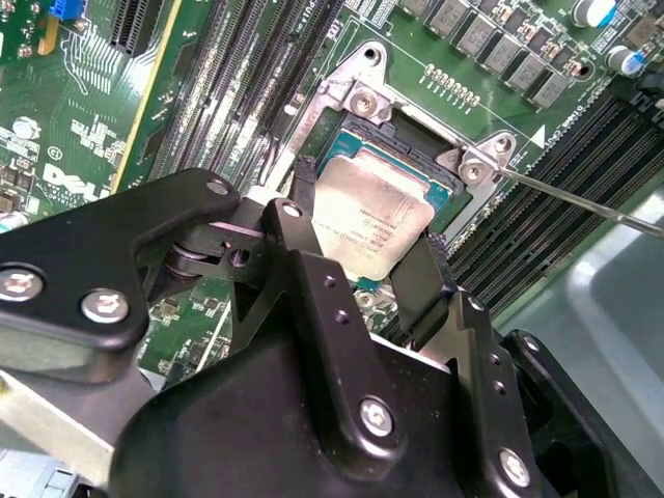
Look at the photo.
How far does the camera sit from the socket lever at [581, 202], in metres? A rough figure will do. 0.11 m
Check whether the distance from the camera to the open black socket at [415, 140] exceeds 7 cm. yes
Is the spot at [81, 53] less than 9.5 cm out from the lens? no
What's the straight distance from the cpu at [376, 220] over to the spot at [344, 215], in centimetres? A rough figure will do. 1 cm
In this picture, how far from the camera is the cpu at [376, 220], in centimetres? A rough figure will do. 15 cm
